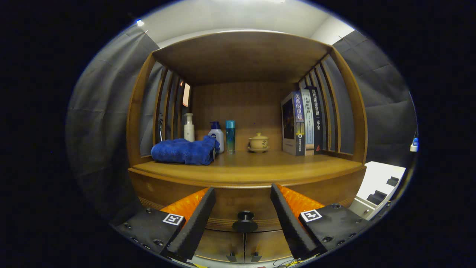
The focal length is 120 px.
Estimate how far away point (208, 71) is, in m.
0.412
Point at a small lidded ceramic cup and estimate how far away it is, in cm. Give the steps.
Position in the image: (259, 142)
Edges: (248, 142), (267, 142)
Size in the image = 267 - 248 = 19 px
True size ≈ 7.8 cm
Distance from the camera = focal length * true size / size in the image = 120 * 7.8 / 19 = 49.3 cm
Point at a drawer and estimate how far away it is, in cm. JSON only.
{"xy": [243, 208], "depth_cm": 16.2}
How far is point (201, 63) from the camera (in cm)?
34.4
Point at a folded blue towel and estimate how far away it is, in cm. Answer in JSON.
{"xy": [184, 150], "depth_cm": 26.4}
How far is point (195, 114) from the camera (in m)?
0.554
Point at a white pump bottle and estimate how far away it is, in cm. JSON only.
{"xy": [189, 127], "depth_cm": 47.3}
